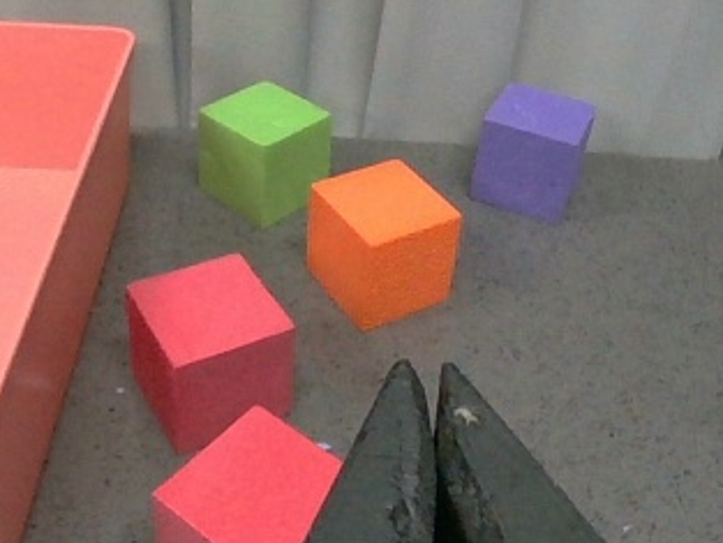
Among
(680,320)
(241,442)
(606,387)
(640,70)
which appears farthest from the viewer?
(640,70)

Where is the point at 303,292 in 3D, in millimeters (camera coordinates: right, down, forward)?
(-34, 11, 533)

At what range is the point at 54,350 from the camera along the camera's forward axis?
0.404 m

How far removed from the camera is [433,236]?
0.493 m

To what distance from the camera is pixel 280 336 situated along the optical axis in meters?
0.415

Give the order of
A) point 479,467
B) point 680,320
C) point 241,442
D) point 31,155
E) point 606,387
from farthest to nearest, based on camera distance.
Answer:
point 31,155 > point 680,320 > point 606,387 > point 241,442 > point 479,467

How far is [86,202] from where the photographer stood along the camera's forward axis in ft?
1.484

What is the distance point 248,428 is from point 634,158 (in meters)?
0.436

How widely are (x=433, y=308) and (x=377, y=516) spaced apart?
0.458m

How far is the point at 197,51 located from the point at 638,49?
30.5 centimetres

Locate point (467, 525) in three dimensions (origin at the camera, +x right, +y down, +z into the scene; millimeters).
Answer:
(9, 21, 78)

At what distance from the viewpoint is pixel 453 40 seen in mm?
633

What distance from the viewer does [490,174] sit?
607 mm

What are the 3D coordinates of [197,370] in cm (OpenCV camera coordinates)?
(-7.1, 4.2, 39.8)

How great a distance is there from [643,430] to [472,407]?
1.343ft

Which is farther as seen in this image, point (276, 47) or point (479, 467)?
point (276, 47)

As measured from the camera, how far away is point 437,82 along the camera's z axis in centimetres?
65.3

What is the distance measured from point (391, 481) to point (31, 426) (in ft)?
1.068

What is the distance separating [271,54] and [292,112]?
3.36 inches

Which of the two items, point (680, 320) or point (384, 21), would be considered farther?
point (384, 21)

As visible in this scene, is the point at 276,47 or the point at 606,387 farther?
the point at 276,47

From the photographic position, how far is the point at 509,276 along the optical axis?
1.850 feet

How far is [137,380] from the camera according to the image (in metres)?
0.459
